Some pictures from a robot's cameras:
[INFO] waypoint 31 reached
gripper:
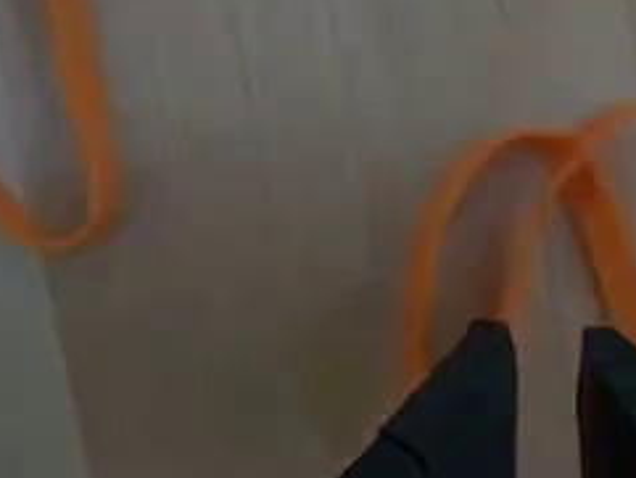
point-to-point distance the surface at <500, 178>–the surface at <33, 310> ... 6.4 centimeters
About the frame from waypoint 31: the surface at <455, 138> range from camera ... 11.9 centimeters
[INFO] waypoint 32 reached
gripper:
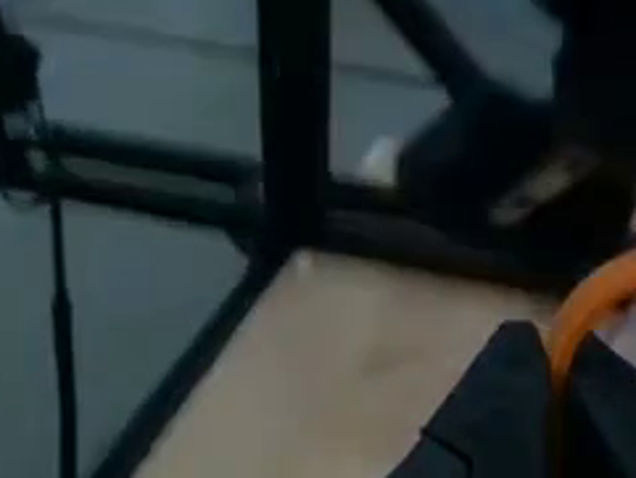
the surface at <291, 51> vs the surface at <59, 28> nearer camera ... the surface at <291, 51>
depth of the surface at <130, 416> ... 46.4 centimeters
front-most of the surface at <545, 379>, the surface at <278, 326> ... the surface at <545, 379>
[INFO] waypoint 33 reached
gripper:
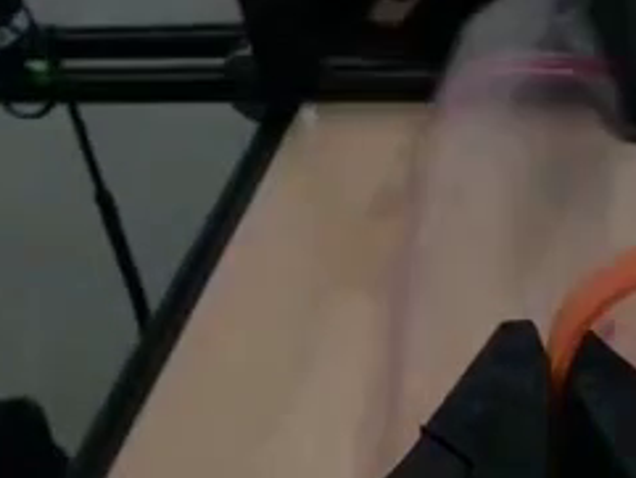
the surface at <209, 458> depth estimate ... 38.9 centimeters
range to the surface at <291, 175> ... 52.4 centimeters
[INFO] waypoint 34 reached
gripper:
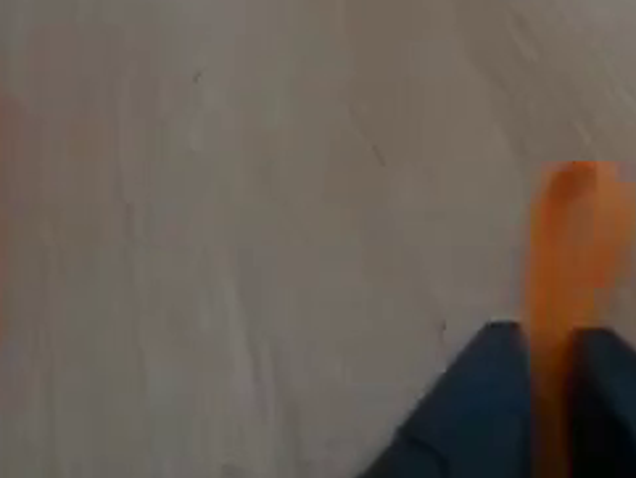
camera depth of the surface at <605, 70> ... 10.6 centimeters
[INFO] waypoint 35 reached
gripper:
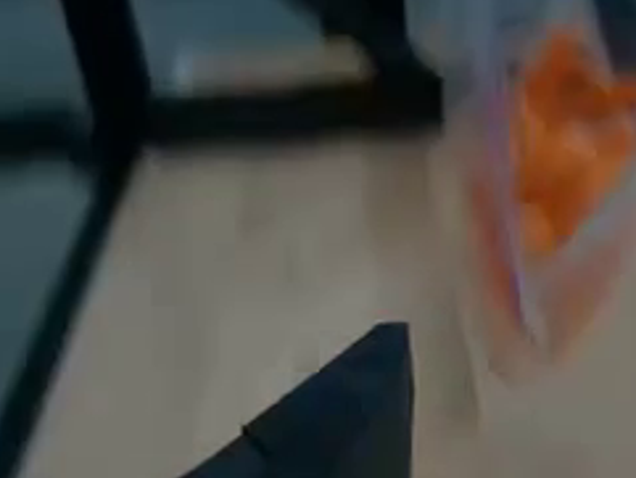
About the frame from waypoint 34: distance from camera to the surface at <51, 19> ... 11.3 centimeters
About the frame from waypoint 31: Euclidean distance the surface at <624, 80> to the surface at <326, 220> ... 4.8 centimeters
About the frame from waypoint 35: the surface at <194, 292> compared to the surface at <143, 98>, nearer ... the surface at <194, 292>
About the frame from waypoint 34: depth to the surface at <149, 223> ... 9.9 centimeters
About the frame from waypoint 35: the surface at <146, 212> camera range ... 56.8 centimeters
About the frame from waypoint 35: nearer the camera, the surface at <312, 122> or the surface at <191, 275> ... the surface at <191, 275>
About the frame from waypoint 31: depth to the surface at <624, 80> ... 12.0 centimeters
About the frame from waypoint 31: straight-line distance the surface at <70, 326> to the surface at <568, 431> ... 7.0 centimeters
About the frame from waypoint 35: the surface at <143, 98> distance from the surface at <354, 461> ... 57.2 centimeters
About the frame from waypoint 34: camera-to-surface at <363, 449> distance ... 8.6 centimeters
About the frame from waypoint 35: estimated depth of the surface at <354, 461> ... 7.5 centimeters
